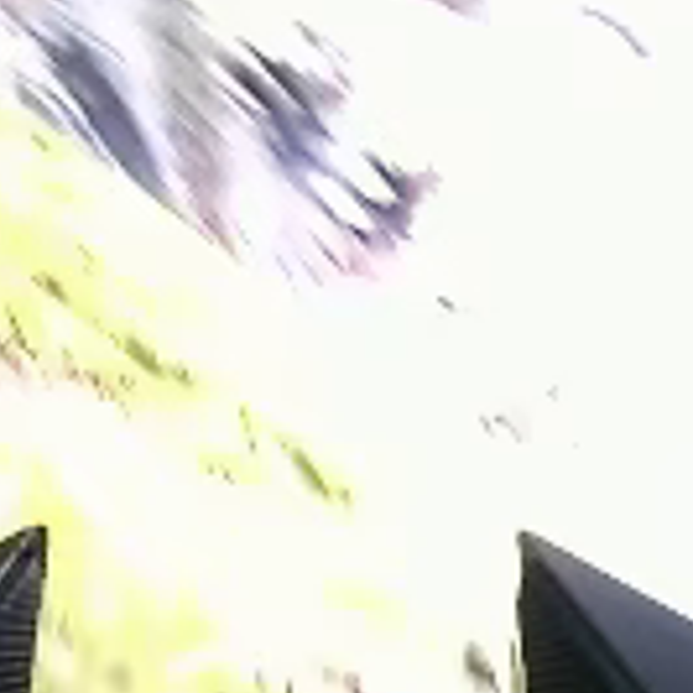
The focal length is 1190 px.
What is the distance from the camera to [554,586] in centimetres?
14.5

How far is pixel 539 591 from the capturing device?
0.491ft

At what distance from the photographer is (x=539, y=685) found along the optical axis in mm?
151

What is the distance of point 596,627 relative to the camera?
13.3 cm

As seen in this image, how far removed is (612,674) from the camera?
12.9cm

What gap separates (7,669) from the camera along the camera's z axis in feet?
0.468
